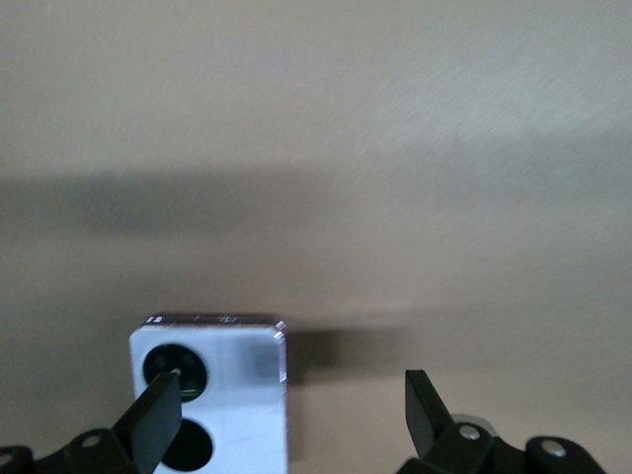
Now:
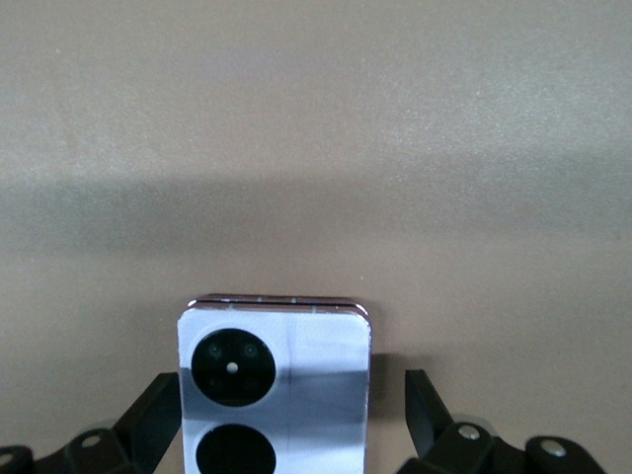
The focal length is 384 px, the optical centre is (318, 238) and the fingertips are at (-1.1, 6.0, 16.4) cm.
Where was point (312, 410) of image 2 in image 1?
[240, 404]
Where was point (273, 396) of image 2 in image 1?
[208, 394]
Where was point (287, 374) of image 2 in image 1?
[218, 377]
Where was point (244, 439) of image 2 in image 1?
[187, 429]
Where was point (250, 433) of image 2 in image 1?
[193, 423]
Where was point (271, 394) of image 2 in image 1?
[206, 392]
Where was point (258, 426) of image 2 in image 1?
[199, 417]
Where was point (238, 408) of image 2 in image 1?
[182, 404]
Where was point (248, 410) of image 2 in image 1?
[190, 405]
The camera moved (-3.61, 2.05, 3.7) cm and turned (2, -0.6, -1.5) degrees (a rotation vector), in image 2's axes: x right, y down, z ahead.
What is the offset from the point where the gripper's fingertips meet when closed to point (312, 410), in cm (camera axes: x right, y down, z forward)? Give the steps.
In image 1: (240, 404)
Lens distortion: small
Corrected for the turn = (240, 404) rotated by (-2, 0.6, 1.5) degrees = (238, 418)
Shift in x = 238 - 312 = -74 px
Pixels from centre = 238 - 318 = -80 px
Depth = (focal length · move right - pixels from centre · move ahead) / shift = (384 · (-3.61) - (-80) · 3.7) / (-74) = (-1386.24 - (-296)) / (-74) = -1090.24 / (-74) = 14.7 cm
Right of the camera = (x - centre x) · depth / focal length = (312 - 318) · 14.7 / 384 = -0.2 cm
Down from the camera = (y - centre y) · depth / focal length = (410 - 238) · 14.7 / 384 = 6.6 cm
Offset = (right, down, depth) - fingertips = (-0.2, 6.6, 14.7) - (-1.1, 6.0, 16.4) = (0.9, 0.6, -1.7) cm
Between the fingers? yes
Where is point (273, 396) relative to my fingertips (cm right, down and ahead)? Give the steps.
In image 1: (208, 394)
Lens distortion: small
Corrected for the turn = (208, 394) rotated by (-2, 0.6, 1.5) degrees = (206, 406)
Shift in x = 206 - 273 = -67 px
Pixels from centre = 206 - 318 = -112 px
Depth = (focal length · move right - pixels from centre · move ahead) / shift = (384 · (-3.61) - (-112) · 3.7) / (-67) = (-1386.24 - (-414.4)) / (-67) = -971.84 / (-67) = 14.5 cm
Right of the camera = (x - centre x) · depth / focal length = (273 - 318) · 14.5 / 384 = -1.7 cm
Down from the camera = (y - centre y) · depth / focal length = (396 - 238) · 14.5 / 384 = 6.0 cm
Offset = (right, down, depth) - fingertips = (-1.7, 6.0, 14.5) - (-1.1, 6.0, 16.4) = (-0.6, 0.0, -1.9) cm
Between the fingers? yes
